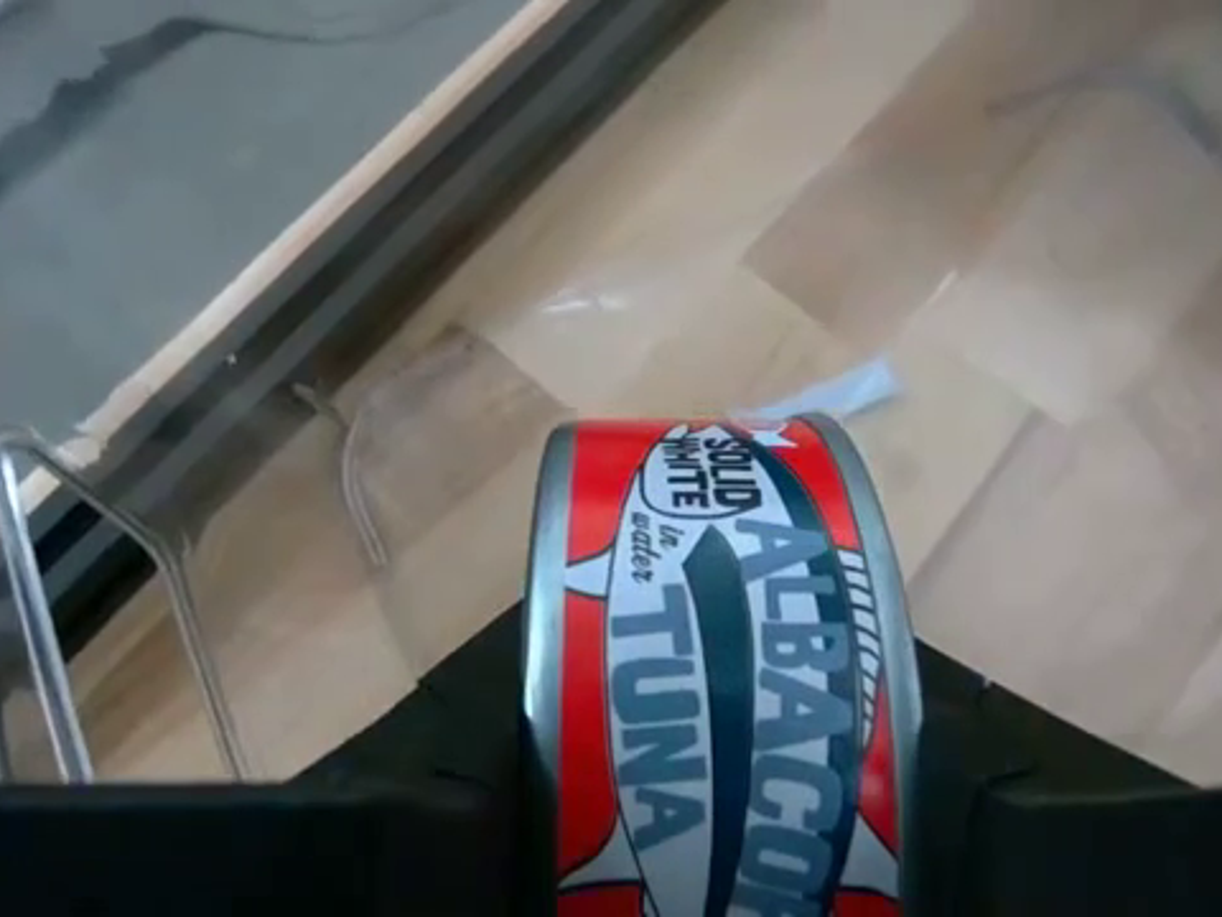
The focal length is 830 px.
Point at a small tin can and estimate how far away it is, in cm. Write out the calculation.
Pixel: (726, 686)
Edge pixels: (525, 668), (914, 664)
Apparent span = sqrt((914 - 525)**2 + (668 - 664)**2) = 389 px
Real span ~ 3.5 cm
Distance from the camera = focal length * real span / apparent span = 830 * 3.5 / 389 = 7.5 cm
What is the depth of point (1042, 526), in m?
0.17
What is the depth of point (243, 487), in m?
0.18
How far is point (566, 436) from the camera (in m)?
0.09
